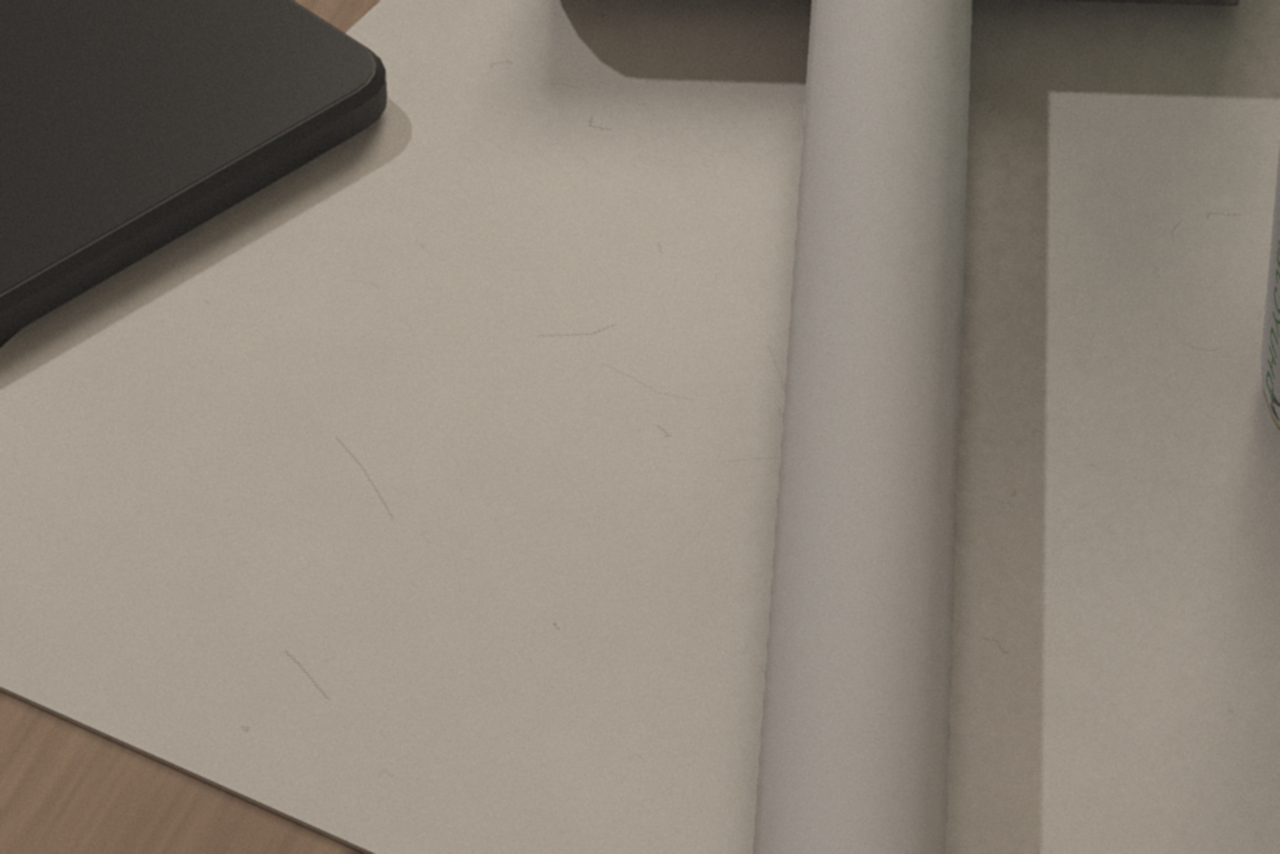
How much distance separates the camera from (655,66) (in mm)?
814

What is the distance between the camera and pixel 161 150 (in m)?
0.786

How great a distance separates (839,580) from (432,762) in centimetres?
6.1

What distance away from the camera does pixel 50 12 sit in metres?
0.813

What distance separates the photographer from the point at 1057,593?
0.721 meters

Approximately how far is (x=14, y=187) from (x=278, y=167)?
1.61 inches

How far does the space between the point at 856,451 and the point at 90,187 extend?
14.1 cm

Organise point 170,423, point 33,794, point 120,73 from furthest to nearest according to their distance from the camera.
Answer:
point 120,73
point 170,423
point 33,794

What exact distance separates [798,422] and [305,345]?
0.086m

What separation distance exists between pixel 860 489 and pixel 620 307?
0.082 meters

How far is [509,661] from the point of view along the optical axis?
711mm

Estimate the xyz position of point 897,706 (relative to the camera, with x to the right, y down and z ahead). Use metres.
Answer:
(0.034, 0.036, 0.669)

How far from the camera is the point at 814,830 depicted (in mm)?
651

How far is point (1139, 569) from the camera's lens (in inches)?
28.51

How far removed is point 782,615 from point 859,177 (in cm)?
8.9

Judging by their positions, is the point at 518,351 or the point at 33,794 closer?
the point at 33,794

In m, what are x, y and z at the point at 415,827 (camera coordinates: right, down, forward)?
(-0.030, 0.054, 0.687)

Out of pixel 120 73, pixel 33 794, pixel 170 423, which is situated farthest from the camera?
pixel 120 73

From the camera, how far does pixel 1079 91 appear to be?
0.808 meters

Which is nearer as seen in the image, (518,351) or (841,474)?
(841,474)

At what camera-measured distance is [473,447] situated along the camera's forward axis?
74.5cm

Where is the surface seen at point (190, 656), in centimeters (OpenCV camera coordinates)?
(-6.2, 3.2, 71.3)
